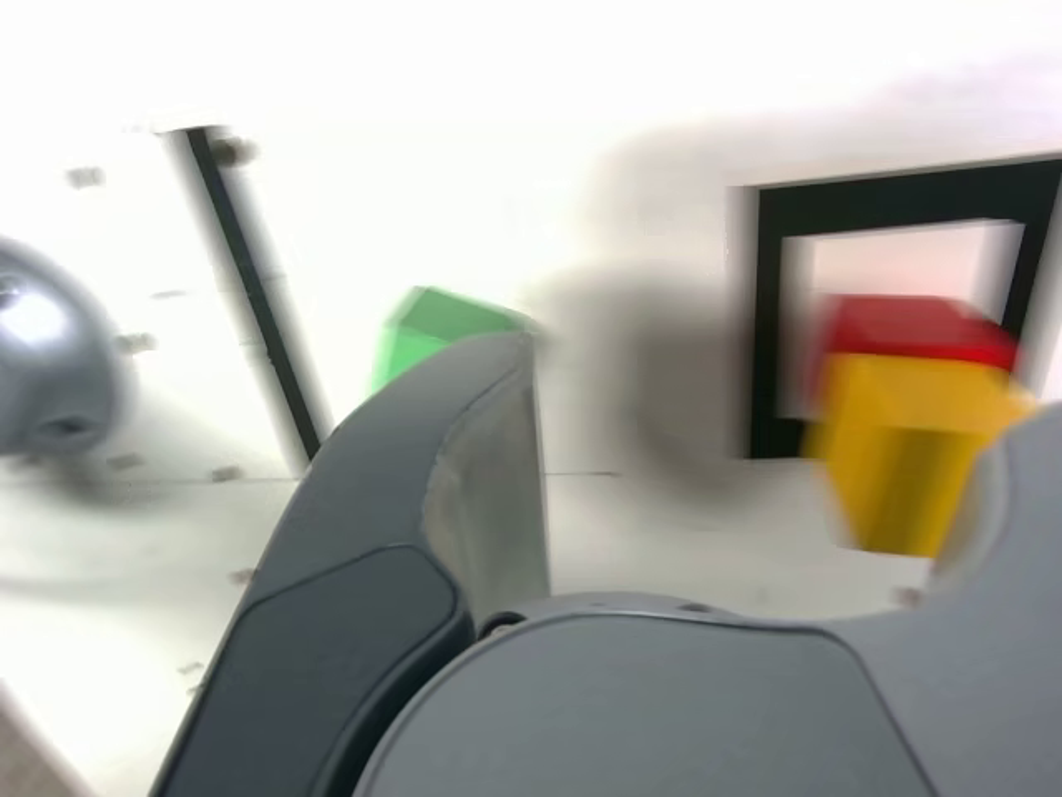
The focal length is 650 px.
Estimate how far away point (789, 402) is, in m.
0.242
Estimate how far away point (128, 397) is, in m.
0.285
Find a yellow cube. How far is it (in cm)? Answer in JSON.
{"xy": [905, 427], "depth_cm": 15.5}
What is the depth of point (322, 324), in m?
0.253
